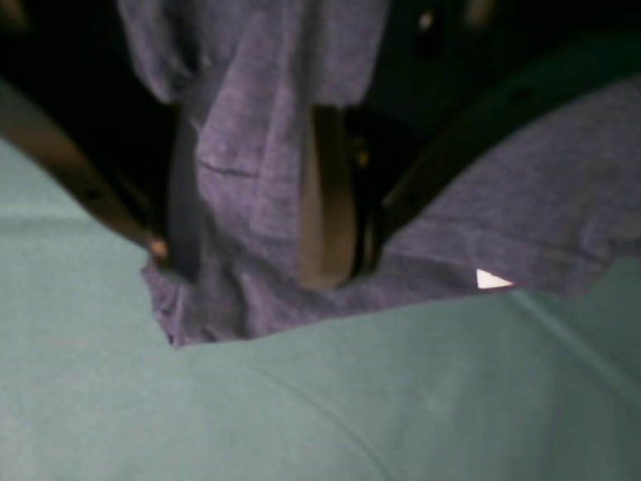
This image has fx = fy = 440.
viewer distance to the spot at x=582, y=298:
10 inches
the spot at x=579, y=468 depth (from camera):
11 inches
closer one (the spot at x=105, y=421, the spot at x=62, y=193):
the spot at x=62, y=193
distance camera to the spot at x=290, y=84:
8 inches
foreground pick, the spot at x=317, y=460 vs the spot at x=446, y=283:
the spot at x=446, y=283
Euclidean distance the spot at x=62, y=193 to the spot at x=582, y=298:
11 inches
